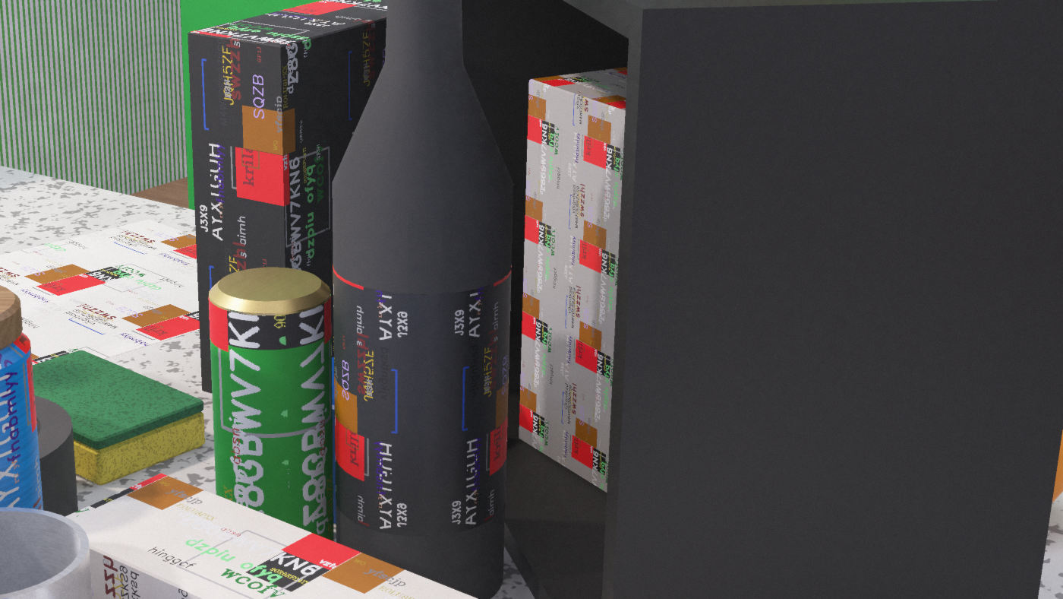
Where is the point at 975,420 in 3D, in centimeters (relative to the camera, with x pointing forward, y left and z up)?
(67.4, -17.5, -4.8)

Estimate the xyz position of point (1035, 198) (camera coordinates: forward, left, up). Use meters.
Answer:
(0.647, -0.191, 0.038)

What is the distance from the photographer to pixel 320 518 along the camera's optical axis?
0.769 m

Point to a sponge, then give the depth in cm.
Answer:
(118, 415), 87.3 cm

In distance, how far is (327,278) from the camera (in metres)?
0.953

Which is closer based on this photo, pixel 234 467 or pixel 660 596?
pixel 660 596

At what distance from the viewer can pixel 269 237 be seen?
0.914m

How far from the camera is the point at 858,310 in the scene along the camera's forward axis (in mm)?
641

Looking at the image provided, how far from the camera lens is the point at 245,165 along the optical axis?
2.979 ft

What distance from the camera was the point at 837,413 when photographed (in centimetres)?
65.4

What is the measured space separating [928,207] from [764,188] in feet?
0.225

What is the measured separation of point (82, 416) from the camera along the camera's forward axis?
87.1 centimetres

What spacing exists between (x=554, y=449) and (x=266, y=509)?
0.562ft

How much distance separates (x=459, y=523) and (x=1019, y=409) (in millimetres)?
237

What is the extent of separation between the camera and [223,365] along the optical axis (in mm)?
739

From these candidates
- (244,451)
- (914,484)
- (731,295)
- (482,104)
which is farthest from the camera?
(482,104)

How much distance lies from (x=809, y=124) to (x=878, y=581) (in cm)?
19.7

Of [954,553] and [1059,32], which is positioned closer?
[1059,32]
